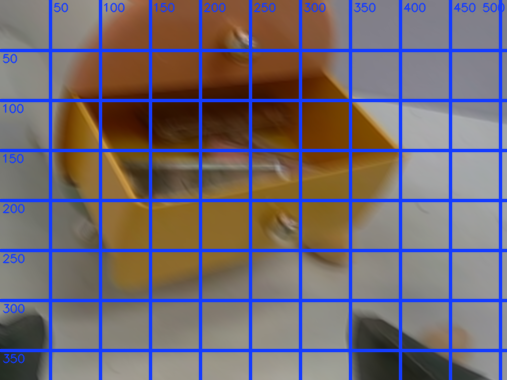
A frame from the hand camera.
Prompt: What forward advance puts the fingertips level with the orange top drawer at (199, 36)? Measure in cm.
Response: 25.8cm.

